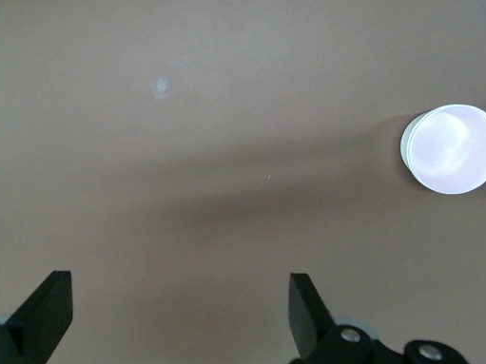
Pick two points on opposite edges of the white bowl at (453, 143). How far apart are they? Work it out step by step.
Physical size ≈ 12.5 cm
Opposite edges: (451, 105), (451, 193)
Size in the image = 193 - 105 = 88 px
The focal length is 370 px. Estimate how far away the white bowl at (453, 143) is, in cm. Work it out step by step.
Depth = focal length * physical size / size in the image = 370 * 12.5 / 88 = 52.6 cm
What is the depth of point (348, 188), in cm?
53.9
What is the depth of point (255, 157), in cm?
54.0
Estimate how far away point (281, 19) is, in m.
0.514
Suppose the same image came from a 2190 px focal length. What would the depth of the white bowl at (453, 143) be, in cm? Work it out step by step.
Depth = focal length * physical size / size in the image = 2190 * 12.5 / 88 = 311.1 cm
